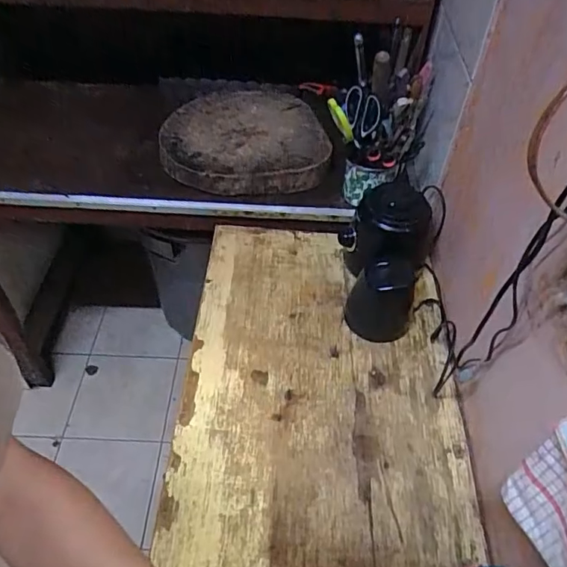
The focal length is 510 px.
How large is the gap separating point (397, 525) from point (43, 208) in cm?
93.4

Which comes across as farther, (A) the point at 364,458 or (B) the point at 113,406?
(B) the point at 113,406

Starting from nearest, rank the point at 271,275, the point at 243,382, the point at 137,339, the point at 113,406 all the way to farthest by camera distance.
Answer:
1. the point at 243,382
2. the point at 271,275
3. the point at 113,406
4. the point at 137,339

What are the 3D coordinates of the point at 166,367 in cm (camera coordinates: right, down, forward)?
(-39.8, 28.4, 173.4)

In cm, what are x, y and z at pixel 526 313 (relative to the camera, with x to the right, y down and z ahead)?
(29.3, 3.6, 61.7)

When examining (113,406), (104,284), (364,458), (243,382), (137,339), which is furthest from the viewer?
(104,284)

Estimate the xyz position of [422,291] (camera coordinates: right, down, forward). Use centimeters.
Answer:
(27.6, 1.6, 101.7)

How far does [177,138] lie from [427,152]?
1.812ft

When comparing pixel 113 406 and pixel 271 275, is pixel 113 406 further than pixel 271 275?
Yes

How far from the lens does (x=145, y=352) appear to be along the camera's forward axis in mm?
1771

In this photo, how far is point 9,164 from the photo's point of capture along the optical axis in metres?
1.344

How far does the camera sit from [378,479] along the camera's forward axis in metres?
0.736

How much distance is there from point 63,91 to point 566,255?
134.2cm

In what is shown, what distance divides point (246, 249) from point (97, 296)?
119.2 centimetres

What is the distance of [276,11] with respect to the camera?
1.084m

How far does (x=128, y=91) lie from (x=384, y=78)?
2.339 ft

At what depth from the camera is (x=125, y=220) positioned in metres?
1.144

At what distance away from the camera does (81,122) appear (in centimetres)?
138.4

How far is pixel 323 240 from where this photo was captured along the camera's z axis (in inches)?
41.86

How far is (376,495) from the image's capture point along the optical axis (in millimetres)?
719

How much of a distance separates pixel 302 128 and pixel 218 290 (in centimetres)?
51.5

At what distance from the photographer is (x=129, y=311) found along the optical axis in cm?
189.0
